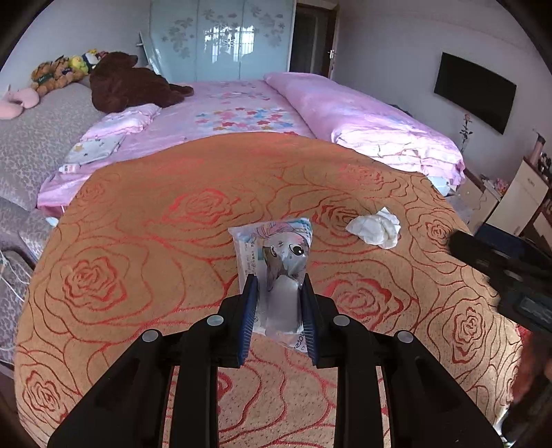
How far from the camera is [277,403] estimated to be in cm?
9.9

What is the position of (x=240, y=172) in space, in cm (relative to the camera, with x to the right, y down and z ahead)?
(-4.5, -7.3, 26.0)

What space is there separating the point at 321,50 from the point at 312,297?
4055 mm

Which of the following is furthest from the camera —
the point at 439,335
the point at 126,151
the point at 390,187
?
the point at 126,151

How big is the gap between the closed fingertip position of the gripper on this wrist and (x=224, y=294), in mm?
44

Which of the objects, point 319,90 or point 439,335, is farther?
point 319,90

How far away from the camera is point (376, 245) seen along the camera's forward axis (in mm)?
198

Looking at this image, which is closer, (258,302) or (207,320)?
(207,320)

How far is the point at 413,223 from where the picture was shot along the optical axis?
232 mm

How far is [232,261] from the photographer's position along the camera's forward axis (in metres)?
0.169

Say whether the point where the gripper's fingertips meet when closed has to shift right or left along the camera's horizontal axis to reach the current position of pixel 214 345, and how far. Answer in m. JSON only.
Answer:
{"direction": "left", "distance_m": 0.022}

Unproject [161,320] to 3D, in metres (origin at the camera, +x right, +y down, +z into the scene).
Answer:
(-0.081, 0.064, 0.126)

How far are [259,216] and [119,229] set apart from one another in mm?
149

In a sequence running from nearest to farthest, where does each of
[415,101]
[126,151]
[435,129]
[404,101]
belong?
[126,151], [435,129], [415,101], [404,101]

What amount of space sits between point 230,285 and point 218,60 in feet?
11.755

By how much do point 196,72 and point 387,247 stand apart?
142.47 inches

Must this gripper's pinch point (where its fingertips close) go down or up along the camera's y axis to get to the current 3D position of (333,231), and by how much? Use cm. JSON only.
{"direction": "up", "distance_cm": 3.3}

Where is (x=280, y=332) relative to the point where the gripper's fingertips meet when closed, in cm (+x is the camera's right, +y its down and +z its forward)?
(0.2, 1.9, -2.9)

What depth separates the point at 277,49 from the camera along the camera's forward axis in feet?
8.023

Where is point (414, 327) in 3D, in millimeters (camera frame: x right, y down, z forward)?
(117, 83, 138)

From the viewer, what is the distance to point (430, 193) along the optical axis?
296 millimetres

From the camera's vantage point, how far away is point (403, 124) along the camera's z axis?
0.671 meters

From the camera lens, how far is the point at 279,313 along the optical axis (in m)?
0.100

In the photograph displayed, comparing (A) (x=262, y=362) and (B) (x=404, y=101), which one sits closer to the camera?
(A) (x=262, y=362)

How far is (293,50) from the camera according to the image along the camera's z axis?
2564mm

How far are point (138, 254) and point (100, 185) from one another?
16.3 centimetres

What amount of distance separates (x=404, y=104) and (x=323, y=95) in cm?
201.8
